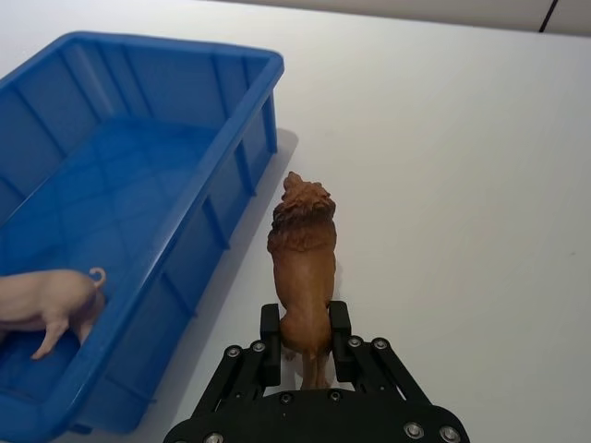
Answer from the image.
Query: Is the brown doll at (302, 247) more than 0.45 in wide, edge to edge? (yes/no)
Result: Yes
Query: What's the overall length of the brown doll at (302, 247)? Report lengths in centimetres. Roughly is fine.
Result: 8 cm.
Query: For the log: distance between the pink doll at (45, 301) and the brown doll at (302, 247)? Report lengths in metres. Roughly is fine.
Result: The distance is about 0.13 m.
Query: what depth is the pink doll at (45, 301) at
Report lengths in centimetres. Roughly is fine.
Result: Depth: 18 cm.
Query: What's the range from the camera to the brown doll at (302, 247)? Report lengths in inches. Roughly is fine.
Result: 7 in, roughly.
